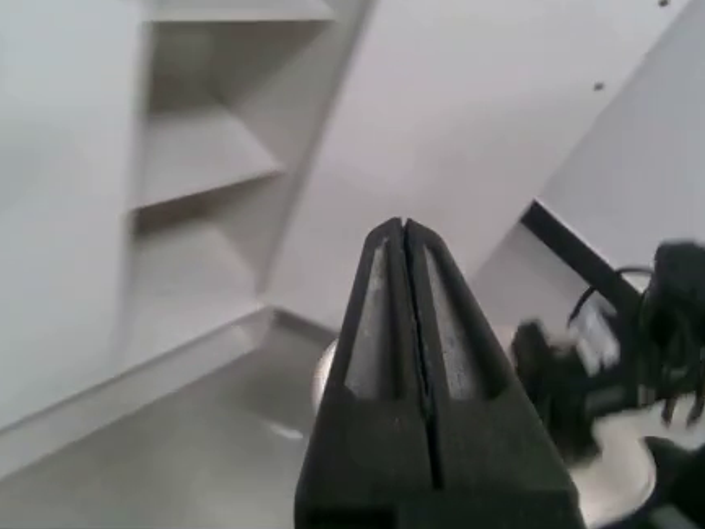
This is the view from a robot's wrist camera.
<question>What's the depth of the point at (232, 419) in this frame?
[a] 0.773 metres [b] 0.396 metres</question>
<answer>a</answer>
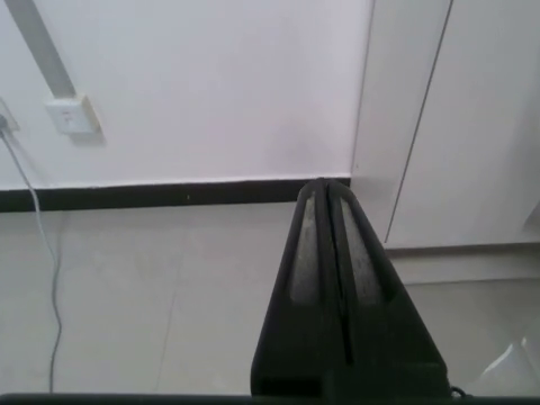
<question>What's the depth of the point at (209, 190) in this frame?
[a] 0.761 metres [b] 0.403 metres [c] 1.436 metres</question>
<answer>a</answer>
